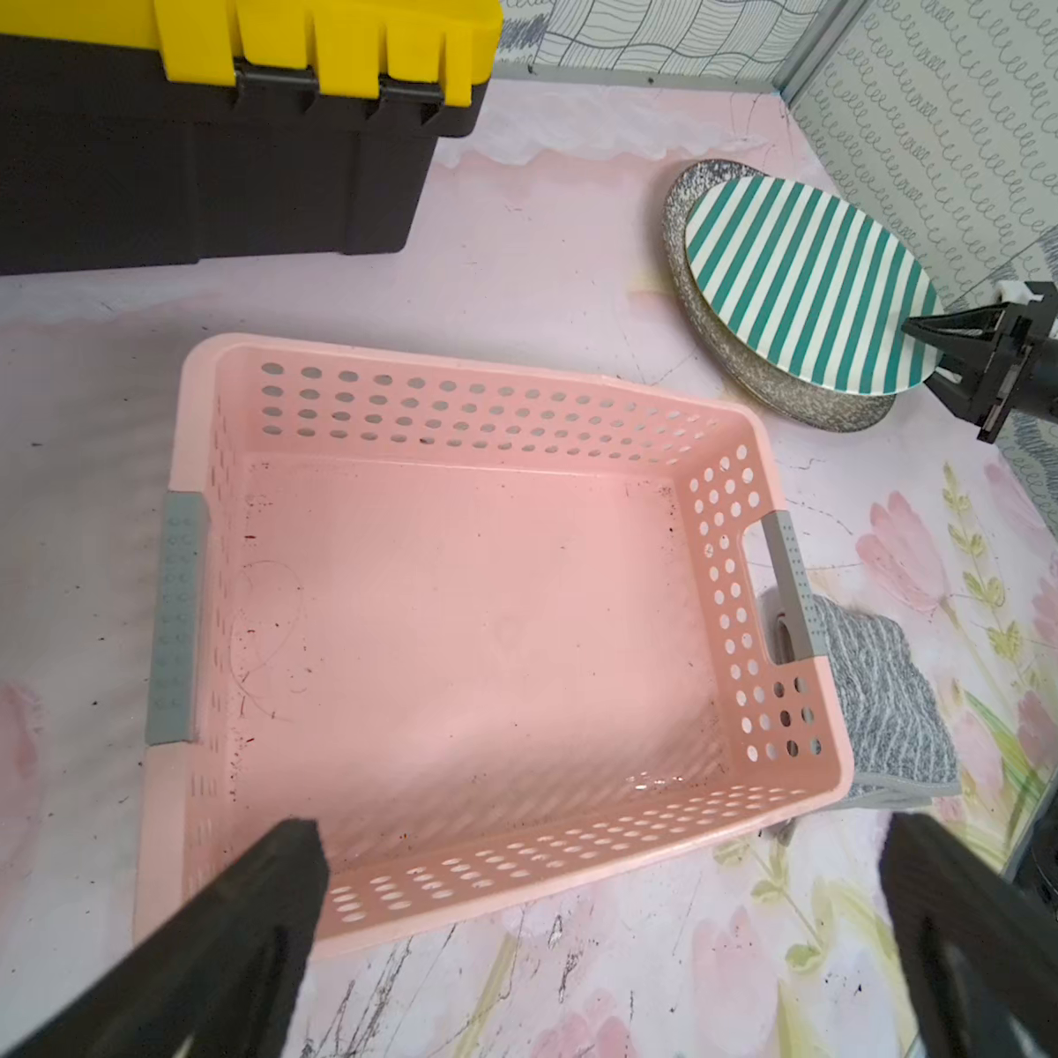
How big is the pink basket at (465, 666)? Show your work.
Physical span ≈ 29.5 cm
Edge pixels: (157, 635), (833, 691)
Span in the image = sqrt((833 - 157)^2 + (691 - 635)^2) = 678 px
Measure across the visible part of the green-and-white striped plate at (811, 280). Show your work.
Physical span ≈ 24.7 cm
Edge pixels: (696, 207), (935, 366)
Span in the image = sqrt((935 - 696)^2 + (366 - 207)^2) = 287 px
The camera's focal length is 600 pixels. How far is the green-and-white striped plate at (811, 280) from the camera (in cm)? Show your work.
Distance from the camera = focal length * physical span / span in the image = 600 * 24.7 / 287 = 51.6 cm
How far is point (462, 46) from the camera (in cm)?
26.0
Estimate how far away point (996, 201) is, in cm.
66.1
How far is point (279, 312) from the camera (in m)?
0.337
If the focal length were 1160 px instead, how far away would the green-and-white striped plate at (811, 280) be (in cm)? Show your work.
Distance from the camera = focal length * physical span / span in the image = 1160 * 24.7 / 287 = 99.8 cm
